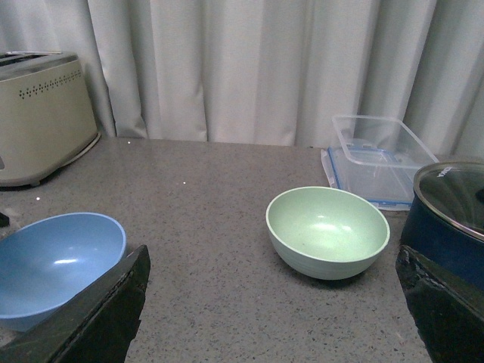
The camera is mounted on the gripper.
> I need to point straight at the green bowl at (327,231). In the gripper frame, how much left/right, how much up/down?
right 10.4 cm, down 18.1 cm
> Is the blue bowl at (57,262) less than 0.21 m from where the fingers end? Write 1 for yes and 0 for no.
0
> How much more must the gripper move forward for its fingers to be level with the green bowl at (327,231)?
approximately 23.7 cm
